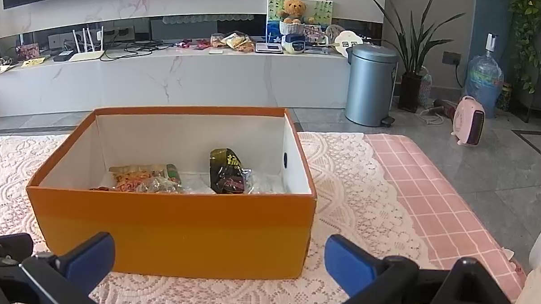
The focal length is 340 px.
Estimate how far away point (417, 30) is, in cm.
180.9
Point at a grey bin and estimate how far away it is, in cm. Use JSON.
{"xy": [368, 83], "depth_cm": 155.5}
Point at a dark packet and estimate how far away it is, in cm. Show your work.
Location: (226, 171)
Endpoints: (209, 171), (242, 170)
Size in pixels = sqrt((242 - 209)**2 + (171 - 170)**2) = 33 px
Real size ~ 4.7 cm
Depth = focal length * real size / size in pixels = 340 * 4.7 / 33 = 48.4 cm
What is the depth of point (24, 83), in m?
1.734
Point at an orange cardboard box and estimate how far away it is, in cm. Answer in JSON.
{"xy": [177, 232], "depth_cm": 31.5}
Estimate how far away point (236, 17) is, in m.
1.852
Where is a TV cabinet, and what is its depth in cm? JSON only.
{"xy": [159, 83], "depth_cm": 177.4}
